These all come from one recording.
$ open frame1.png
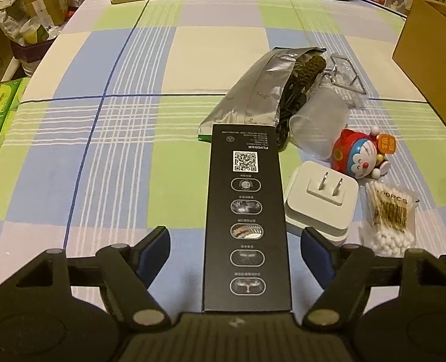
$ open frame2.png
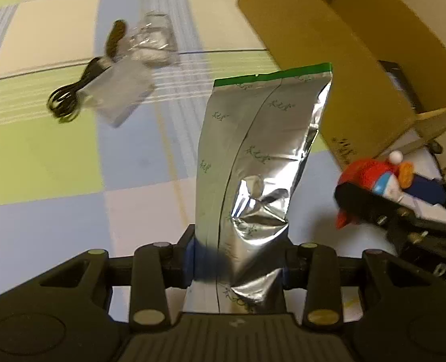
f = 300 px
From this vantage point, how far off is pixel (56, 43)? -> Along the camera's viewing axis, pixel (56, 43) is 32.1 centimetres out.
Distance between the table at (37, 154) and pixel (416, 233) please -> The distance separating the table at (37, 154) and pixel (416, 233) is roughly 32.2 centimetres.
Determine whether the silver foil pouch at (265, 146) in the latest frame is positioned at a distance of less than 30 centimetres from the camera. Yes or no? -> Yes
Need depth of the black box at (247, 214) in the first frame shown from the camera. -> The black box at (247, 214) in the first frame shown lies at roughly 16.4 centimetres from the camera.
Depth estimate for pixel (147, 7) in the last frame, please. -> The camera sees pixel (147, 7) in the last frame at a depth of 38.3 centimetres.
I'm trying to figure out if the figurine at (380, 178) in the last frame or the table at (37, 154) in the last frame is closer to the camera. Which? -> Depth-wise, of the figurine at (380, 178) in the last frame and the table at (37, 154) in the last frame, the nearer is the figurine.
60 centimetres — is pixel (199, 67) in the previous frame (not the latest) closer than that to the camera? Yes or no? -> Yes
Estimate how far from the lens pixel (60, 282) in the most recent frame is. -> The photo places pixel (60, 282) in the most recent frame at a depth of 7.8 centimetres.
